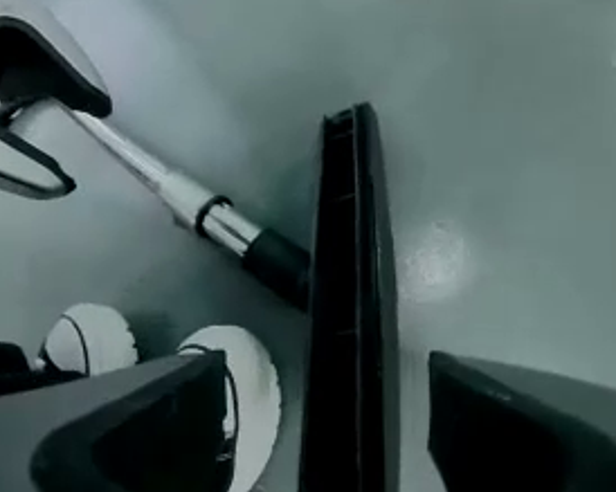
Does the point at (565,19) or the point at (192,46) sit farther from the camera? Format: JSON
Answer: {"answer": "point at (192,46)"}
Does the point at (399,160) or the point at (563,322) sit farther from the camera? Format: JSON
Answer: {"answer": "point at (399,160)"}
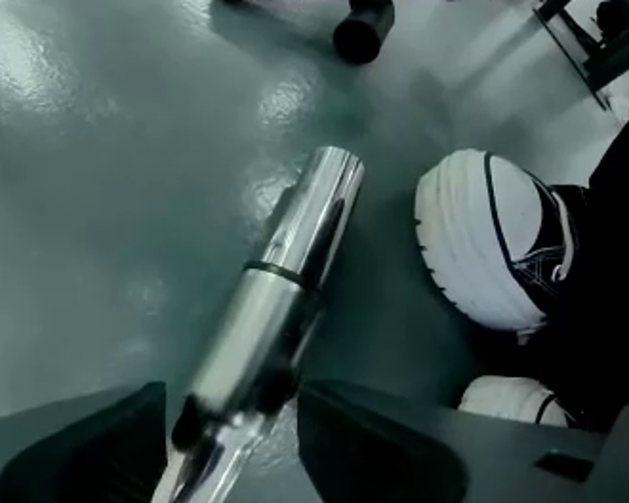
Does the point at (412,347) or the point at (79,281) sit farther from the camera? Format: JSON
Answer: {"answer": "point at (412,347)"}
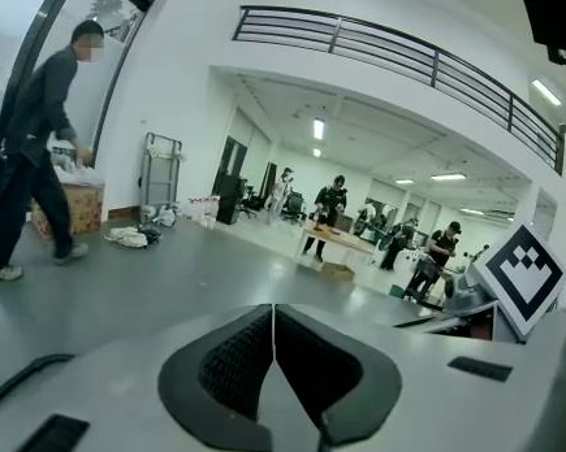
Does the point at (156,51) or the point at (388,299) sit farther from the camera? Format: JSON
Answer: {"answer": "point at (388,299)"}
